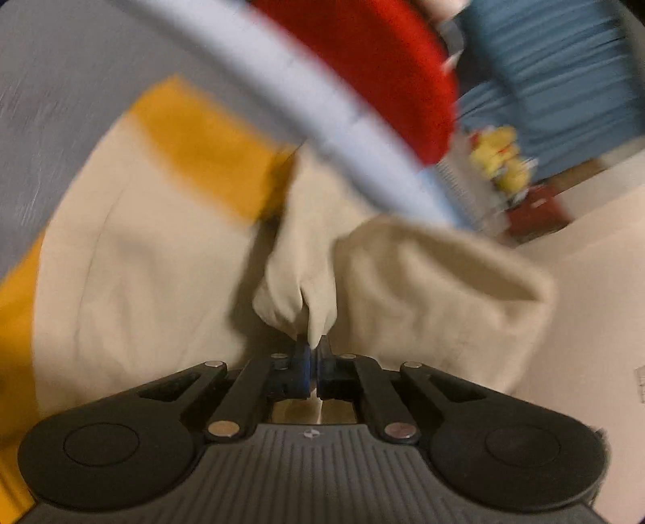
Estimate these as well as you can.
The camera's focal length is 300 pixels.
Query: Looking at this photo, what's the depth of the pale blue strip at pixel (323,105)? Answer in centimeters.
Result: Somewhere near 43.3 cm.
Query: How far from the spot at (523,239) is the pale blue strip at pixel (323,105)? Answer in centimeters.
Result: They're about 141.5 cm apart.
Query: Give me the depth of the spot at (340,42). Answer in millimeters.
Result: Roughly 453 mm from the viewpoint.
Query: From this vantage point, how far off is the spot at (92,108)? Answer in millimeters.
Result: Close to 172 mm.
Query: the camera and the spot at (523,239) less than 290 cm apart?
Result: Yep.
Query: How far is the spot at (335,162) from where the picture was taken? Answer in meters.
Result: Around 0.421 m.
